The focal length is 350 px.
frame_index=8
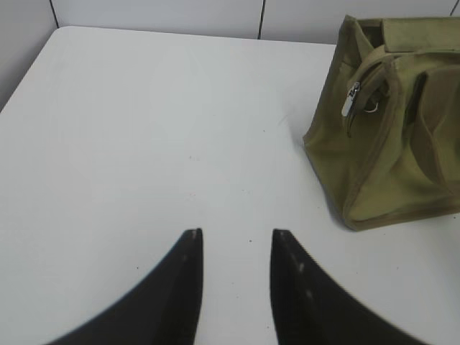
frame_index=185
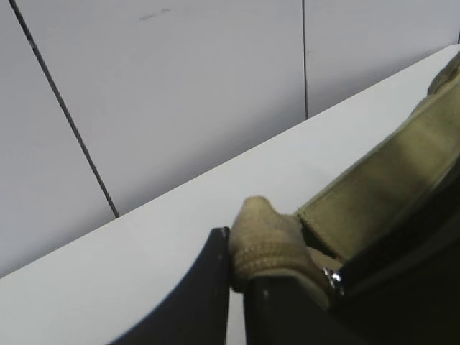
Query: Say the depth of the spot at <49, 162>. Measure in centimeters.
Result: 41.5
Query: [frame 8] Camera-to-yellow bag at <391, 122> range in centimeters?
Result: 34.1
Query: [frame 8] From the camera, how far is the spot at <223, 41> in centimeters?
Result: 67.1
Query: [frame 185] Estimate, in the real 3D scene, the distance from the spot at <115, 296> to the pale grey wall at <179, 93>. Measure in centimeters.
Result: 26.4
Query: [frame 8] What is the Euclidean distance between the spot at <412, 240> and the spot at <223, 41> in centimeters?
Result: 46.8
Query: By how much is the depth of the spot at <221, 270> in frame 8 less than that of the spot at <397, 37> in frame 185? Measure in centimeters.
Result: 34.8
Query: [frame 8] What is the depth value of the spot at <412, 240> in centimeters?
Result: 41.0
